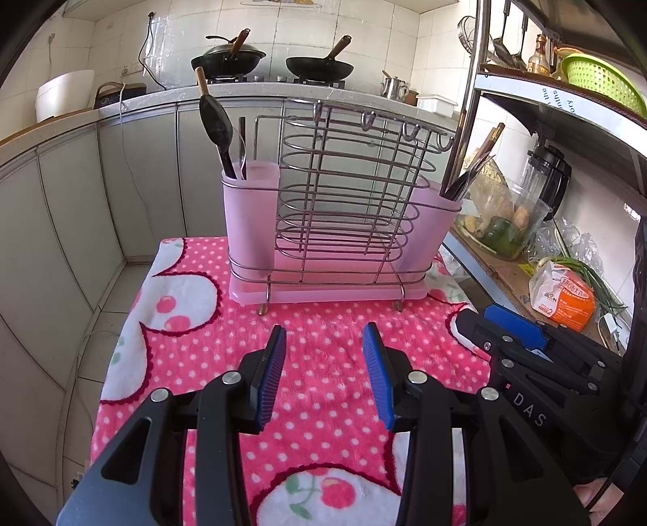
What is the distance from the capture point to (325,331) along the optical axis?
0.293 metres

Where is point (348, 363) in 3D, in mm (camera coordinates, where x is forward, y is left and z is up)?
(264, -27, -108)

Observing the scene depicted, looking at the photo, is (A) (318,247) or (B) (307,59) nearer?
(A) (318,247)

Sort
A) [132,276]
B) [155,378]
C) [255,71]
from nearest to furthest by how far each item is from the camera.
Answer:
1. [155,378]
2. [132,276]
3. [255,71]

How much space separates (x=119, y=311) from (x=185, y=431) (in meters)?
1.083

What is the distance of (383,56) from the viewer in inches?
41.96

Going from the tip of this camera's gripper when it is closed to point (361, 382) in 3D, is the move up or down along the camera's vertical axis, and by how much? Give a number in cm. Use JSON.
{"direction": "down", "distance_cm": 8.8}

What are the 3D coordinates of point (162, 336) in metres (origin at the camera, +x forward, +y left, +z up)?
(0.247, 0.195, -0.084)

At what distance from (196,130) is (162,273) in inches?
26.54

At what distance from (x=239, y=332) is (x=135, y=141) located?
36.18 inches

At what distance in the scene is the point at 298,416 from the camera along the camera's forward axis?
0.206 metres

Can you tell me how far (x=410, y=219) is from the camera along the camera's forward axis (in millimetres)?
261

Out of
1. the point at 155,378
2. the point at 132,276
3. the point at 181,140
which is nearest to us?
the point at 155,378

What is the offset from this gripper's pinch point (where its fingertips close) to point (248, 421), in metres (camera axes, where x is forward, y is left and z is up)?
(-0.068, 0.023, -0.012)

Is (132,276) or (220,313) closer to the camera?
(220,313)

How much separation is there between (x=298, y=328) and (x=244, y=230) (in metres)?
0.132

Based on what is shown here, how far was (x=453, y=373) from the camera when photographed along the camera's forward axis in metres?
0.259

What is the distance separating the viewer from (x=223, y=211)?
0.943m

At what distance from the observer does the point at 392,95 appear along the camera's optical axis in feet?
3.227

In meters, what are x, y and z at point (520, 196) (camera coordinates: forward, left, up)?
(0.451, -0.479, 0.173)

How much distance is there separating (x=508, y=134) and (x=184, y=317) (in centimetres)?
110.2

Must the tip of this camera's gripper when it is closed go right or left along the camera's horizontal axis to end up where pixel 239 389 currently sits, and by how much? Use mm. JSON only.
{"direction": "left", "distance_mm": 28}

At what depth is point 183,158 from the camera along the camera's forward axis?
76.7 centimetres

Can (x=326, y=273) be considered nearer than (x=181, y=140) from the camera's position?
Yes

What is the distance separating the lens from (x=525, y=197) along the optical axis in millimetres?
454

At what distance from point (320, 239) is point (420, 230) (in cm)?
13.7

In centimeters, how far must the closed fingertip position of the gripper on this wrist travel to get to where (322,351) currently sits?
15.6
